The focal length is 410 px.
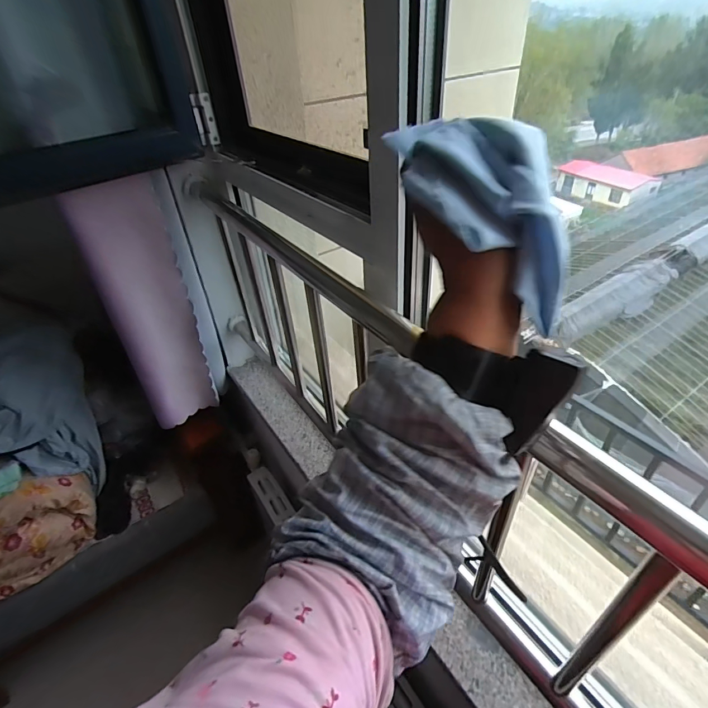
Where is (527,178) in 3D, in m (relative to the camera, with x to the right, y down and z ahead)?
(0.102, -0.103, 0.242)

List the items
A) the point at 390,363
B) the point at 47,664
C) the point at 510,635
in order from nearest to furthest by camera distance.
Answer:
the point at 390,363, the point at 510,635, the point at 47,664

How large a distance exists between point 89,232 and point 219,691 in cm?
79.4

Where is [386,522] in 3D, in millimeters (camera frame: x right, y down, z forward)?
(20, 102, 252)

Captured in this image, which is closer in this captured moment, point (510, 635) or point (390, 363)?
point (390, 363)

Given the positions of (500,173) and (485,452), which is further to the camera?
(500,173)

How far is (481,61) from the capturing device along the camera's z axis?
193.7 cm

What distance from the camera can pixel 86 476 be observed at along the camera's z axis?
103.4 centimetres

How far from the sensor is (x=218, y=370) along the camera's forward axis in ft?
3.60

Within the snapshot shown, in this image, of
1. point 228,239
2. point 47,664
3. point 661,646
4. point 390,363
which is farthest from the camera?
point 47,664

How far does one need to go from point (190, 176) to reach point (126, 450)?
73.7cm

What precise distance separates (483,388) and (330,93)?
49.7 cm

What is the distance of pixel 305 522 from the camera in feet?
0.85

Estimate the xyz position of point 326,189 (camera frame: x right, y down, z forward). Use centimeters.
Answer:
(-4.0, -24.6, 61.8)

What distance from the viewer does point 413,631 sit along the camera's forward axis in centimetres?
23.3

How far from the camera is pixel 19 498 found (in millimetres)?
873

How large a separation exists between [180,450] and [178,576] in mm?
449

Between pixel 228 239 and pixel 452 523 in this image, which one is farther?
pixel 228 239

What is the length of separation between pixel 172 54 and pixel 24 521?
978 mm

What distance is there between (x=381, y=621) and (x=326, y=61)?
0.62 meters

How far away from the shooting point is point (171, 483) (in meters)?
1.12

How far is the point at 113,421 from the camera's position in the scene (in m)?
1.10

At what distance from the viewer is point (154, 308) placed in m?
0.90
